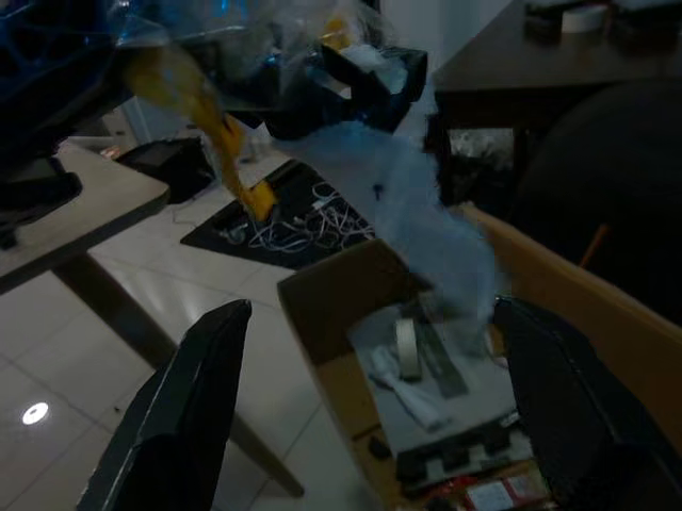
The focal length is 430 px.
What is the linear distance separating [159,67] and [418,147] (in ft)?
0.287

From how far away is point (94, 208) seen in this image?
0.545m

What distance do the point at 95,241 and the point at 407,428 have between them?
1.441ft

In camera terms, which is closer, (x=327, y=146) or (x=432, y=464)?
(x=327, y=146)

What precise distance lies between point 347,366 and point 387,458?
15.6 centimetres

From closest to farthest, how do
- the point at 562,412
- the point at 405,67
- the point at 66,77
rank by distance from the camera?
the point at 562,412 < the point at 66,77 < the point at 405,67

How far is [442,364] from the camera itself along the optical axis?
2.010 feet

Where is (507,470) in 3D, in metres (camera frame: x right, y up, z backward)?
(0.179, -0.229, -0.459)

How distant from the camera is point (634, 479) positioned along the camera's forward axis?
65 millimetres

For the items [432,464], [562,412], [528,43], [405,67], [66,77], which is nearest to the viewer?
[562,412]

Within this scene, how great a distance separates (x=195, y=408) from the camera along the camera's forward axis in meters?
0.071

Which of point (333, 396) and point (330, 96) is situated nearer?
point (330, 96)

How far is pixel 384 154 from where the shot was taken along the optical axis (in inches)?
6.02

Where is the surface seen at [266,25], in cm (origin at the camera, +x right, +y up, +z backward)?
(-1.9, 6.3, -12.0)

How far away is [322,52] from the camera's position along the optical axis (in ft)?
0.453

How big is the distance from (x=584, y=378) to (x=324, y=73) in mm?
111

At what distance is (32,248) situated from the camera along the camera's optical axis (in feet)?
1.613

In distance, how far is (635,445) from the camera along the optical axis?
0.064 metres

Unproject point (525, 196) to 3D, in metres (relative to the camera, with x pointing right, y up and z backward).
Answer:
(0.280, 0.083, -0.649)

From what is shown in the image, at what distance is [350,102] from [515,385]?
0.102 m

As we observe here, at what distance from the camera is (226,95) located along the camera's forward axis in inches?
5.05

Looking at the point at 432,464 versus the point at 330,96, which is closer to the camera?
the point at 330,96

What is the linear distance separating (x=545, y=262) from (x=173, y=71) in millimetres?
484
